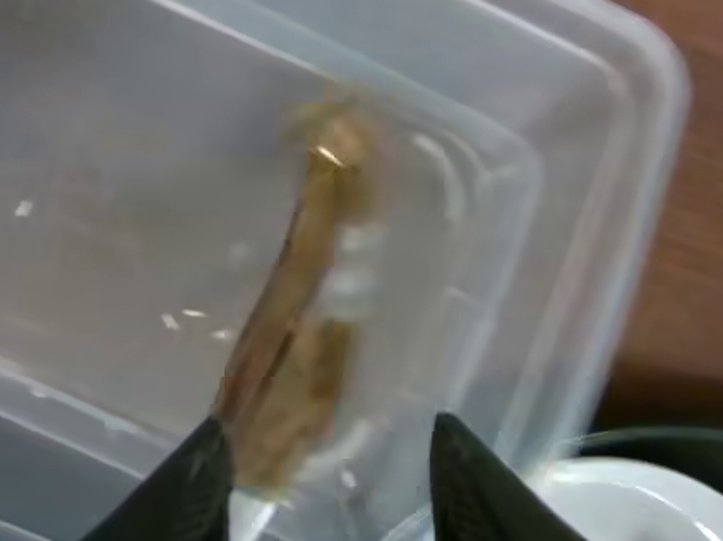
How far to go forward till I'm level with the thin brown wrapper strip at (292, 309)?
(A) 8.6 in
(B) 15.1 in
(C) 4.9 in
C
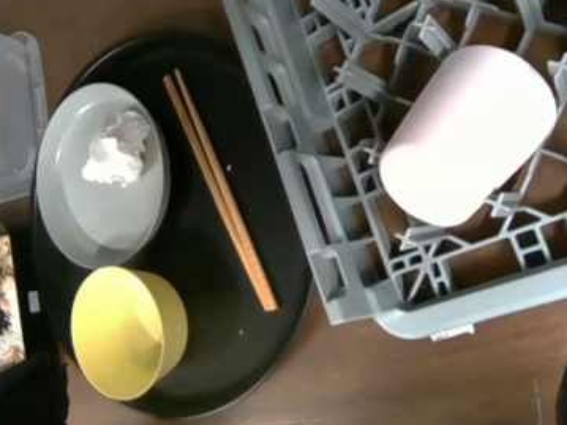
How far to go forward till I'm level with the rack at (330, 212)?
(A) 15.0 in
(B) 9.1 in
B
